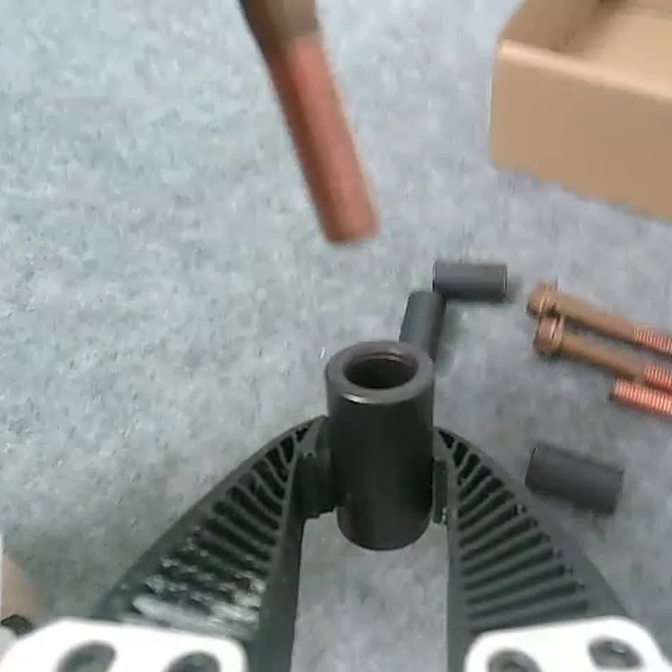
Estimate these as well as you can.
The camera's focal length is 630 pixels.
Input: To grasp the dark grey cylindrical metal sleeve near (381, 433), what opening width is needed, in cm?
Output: 1.9 cm.
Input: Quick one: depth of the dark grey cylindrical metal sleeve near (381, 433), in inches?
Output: 4.3 in.
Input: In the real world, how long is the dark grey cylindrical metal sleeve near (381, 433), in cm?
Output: 4.1 cm.
